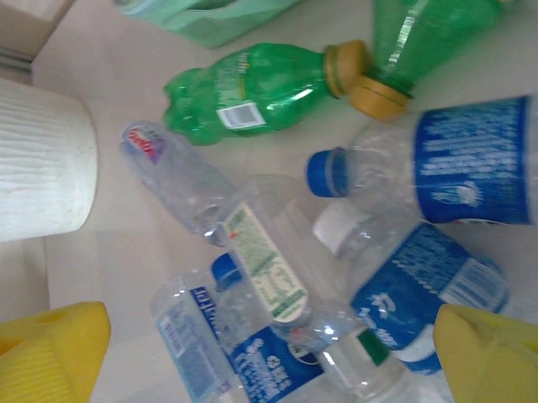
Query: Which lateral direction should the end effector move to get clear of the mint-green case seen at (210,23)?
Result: right
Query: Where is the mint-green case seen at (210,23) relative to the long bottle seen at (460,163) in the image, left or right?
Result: left
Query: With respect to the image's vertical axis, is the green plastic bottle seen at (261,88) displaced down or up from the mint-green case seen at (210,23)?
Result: down
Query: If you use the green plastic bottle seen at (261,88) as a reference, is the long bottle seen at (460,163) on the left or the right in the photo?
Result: right
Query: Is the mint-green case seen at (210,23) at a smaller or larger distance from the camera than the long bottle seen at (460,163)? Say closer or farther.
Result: farther
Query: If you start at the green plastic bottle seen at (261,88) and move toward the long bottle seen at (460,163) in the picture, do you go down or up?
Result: down
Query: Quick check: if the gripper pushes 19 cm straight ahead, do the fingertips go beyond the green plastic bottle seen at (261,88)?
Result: yes
